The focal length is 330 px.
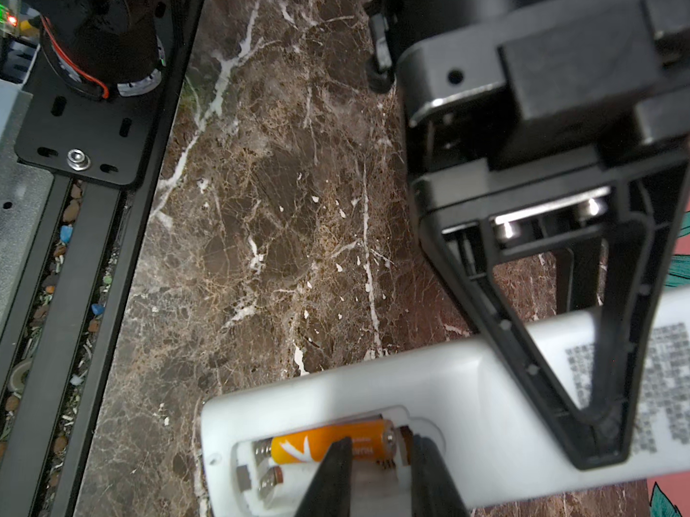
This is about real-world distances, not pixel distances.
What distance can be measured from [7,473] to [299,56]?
0.395m

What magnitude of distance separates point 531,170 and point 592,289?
0.197ft

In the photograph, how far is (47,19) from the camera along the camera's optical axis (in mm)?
213

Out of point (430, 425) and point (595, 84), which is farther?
point (430, 425)

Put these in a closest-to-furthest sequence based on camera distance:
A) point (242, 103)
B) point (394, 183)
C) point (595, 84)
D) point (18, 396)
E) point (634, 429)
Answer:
point (595, 84) → point (634, 429) → point (18, 396) → point (242, 103) → point (394, 183)

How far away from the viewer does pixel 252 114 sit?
33.3 cm

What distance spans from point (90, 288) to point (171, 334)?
0.062 metres

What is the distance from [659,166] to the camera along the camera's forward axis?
70 millimetres

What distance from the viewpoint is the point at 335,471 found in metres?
0.074

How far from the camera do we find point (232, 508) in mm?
108

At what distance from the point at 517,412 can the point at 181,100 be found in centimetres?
34.0

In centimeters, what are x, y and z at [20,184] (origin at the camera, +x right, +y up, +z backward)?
(-22.4, 4.7, -25.5)

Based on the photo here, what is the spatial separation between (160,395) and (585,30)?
302 millimetres

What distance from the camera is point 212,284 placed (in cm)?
28.7

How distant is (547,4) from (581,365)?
0.087m

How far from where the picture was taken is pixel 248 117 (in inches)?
13.03

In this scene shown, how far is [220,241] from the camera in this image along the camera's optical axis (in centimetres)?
29.7

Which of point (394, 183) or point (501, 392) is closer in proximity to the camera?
point (501, 392)

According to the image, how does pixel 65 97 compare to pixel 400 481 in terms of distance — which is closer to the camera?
pixel 400 481

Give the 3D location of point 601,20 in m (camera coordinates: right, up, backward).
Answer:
(0.048, 0.042, -0.058)

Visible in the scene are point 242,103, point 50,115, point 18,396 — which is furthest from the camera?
point 242,103

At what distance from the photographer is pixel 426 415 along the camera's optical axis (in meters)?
0.098

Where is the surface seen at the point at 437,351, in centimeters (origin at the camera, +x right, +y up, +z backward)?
(3.1, -2.9, -10.3)
